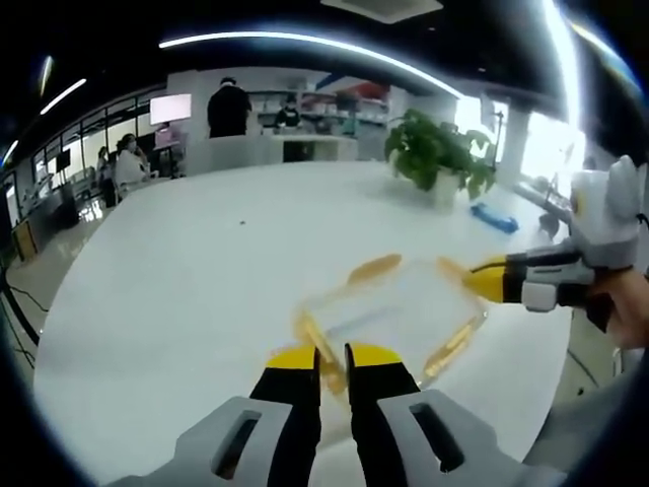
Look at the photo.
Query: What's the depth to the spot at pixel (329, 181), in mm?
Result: 745
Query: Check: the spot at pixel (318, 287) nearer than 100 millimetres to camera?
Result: No
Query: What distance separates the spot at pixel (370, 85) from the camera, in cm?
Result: 442.8
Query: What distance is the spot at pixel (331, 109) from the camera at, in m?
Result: 4.482
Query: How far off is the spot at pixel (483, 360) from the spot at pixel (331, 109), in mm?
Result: 5485
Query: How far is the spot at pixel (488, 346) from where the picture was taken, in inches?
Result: 7.7
